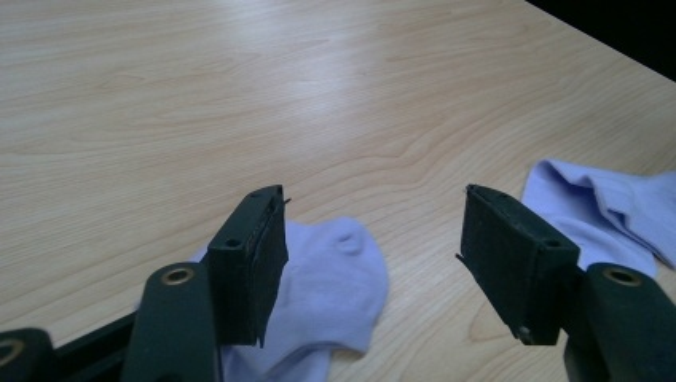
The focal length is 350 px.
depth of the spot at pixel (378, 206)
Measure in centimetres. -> 22.0 cm
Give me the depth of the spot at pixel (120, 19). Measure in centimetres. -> 32.1 cm
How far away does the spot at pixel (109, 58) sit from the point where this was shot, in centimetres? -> 28.4 cm
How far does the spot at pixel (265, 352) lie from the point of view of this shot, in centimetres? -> 15.3 cm
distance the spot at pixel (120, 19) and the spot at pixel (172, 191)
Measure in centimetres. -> 22.2 cm
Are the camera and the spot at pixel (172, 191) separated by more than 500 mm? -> nope
